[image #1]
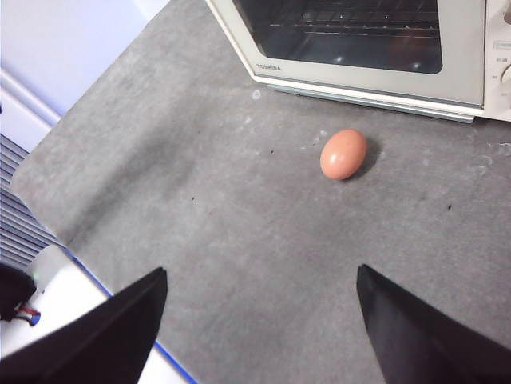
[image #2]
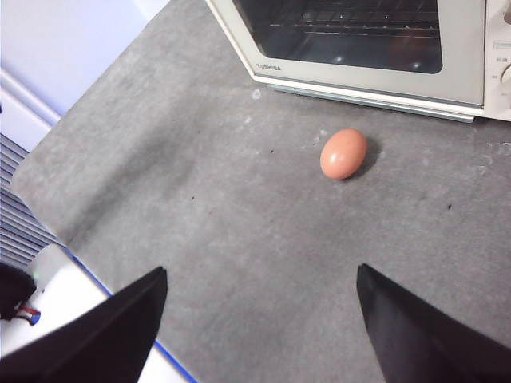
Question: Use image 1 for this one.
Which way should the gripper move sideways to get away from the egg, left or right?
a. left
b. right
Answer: a

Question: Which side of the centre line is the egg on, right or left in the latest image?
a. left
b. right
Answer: b

